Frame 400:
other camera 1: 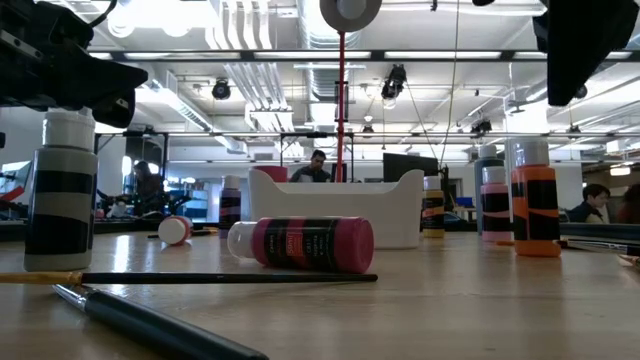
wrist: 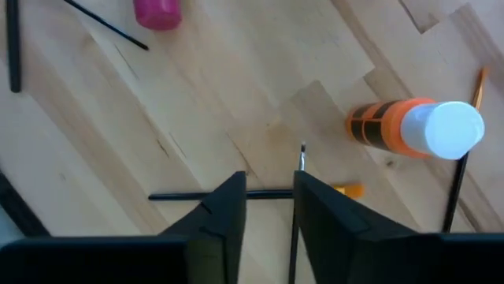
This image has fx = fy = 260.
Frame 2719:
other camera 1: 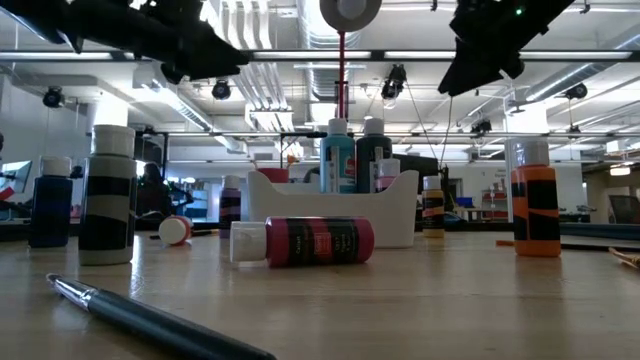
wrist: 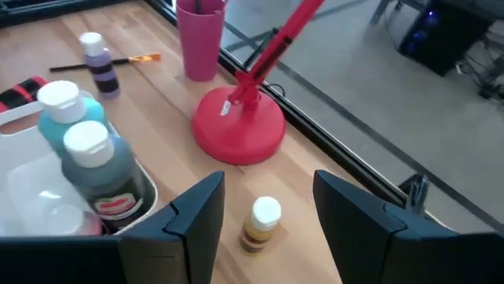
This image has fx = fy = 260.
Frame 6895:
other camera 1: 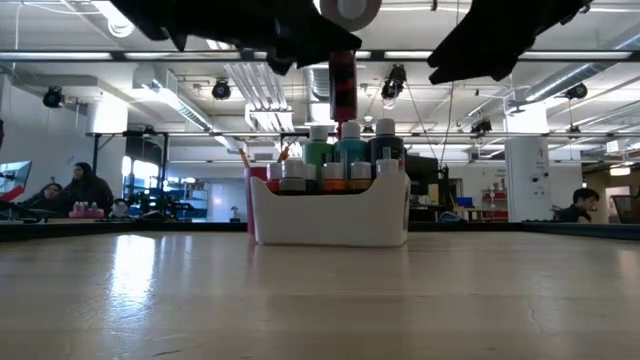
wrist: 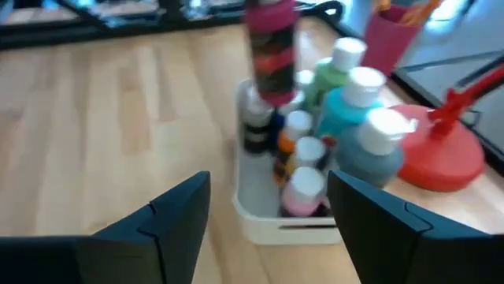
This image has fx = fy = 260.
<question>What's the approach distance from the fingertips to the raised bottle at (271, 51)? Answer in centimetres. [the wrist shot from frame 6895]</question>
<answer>Roughly 8.9 cm ahead of the tips.</answer>
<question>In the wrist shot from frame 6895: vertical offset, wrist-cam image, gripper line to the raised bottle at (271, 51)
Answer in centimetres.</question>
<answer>Moving 5.0 cm up aligns it.</answer>
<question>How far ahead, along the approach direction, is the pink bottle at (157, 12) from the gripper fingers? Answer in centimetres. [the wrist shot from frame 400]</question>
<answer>Roughly 11.0 cm ahead of the tips.</answer>
